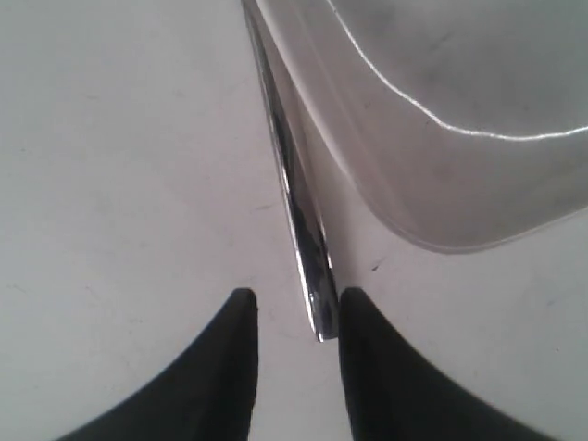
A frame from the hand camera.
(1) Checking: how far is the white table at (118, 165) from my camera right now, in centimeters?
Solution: Maybe 13.6 centimeters.
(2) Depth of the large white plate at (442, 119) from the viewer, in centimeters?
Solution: 15.0 centimeters, roughly.
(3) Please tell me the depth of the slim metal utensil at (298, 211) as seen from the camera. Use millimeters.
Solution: It's roughly 148 millimeters from the lens.
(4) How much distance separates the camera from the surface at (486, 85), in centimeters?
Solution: It's roughly 15.1 centimeters from the lens.
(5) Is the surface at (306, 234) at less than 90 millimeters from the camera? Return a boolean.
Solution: false
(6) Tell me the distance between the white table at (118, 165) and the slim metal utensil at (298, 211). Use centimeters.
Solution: Just about 5.7 centimeters.
